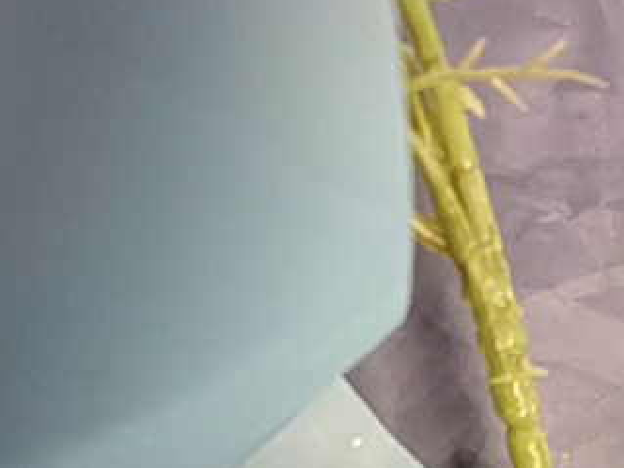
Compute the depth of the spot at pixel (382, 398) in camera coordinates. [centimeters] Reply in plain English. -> The depth of the spot at pixel (382, 398) is 10.0 cm.
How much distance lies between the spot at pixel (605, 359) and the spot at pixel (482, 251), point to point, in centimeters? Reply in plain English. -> Taking depth into account, the spot at pixel (605, 359) and the spot at pixel (482, 251) are 2.9 cm apart.
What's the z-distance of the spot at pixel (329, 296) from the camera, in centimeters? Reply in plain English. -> The distance from the camera to the spot at pixel (329, 296) comes out to 9.3 cm.
